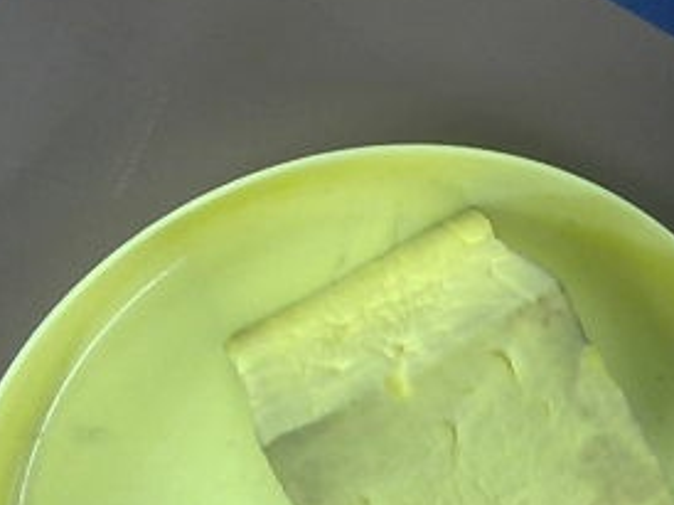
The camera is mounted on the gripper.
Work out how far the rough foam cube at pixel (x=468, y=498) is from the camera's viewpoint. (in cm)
19.8 centimeters
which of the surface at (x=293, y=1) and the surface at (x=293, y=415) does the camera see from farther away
the surface at (x=293, y=1)
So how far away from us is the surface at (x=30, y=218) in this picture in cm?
23.5 centimeters
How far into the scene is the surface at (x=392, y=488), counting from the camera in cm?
19.6 centimeters
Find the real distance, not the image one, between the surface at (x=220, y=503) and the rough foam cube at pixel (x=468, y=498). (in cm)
7.3 centimeters
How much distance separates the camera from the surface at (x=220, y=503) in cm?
25.2 centimeters
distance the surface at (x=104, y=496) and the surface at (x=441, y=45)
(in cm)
11.9 centimeters
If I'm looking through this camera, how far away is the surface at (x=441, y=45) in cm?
24.2 centimeters
